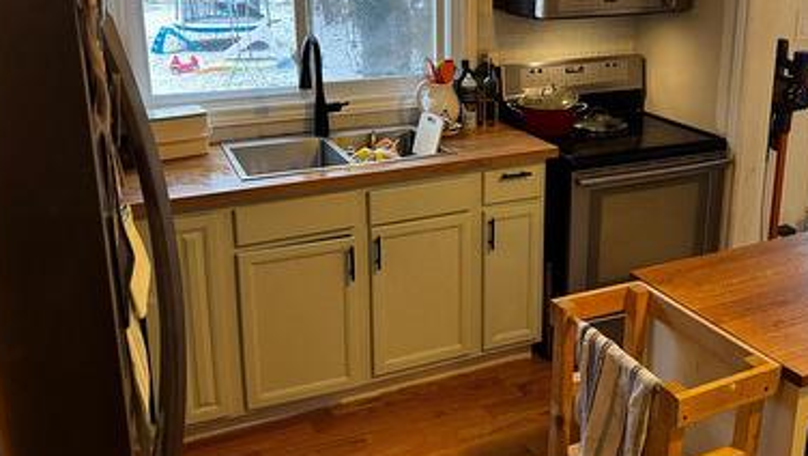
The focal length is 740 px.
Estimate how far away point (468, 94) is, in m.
3.131
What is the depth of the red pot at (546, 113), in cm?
306.2
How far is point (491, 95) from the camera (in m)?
3.188
